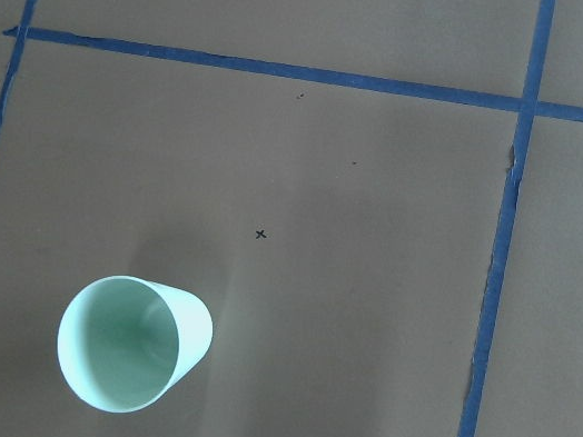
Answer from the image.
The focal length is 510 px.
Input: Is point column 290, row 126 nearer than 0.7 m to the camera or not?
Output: Yes
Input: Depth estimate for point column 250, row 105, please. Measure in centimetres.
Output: 38.5 cm
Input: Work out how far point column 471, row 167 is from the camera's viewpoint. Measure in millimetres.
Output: 350 mm
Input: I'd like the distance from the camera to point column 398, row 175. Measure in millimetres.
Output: 359 mm
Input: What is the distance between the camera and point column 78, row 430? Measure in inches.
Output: 15.0 in
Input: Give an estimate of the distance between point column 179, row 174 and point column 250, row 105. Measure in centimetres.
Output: 7.4 cm
